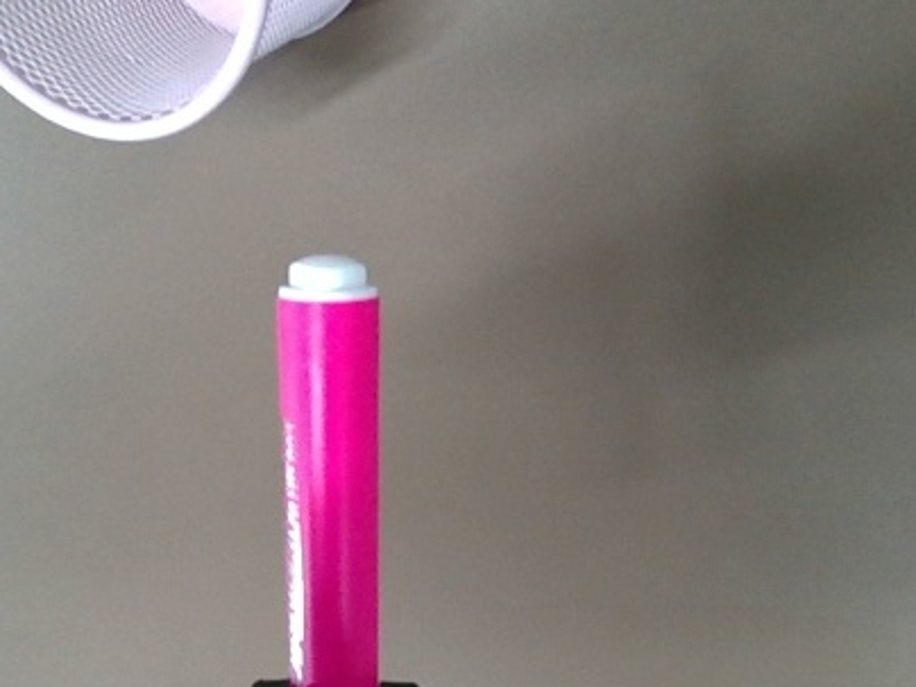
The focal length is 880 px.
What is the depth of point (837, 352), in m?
0.289
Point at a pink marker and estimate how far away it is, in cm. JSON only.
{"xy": [327, 311], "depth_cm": 12.3}
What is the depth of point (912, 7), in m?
0.232
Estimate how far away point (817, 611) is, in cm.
34.7
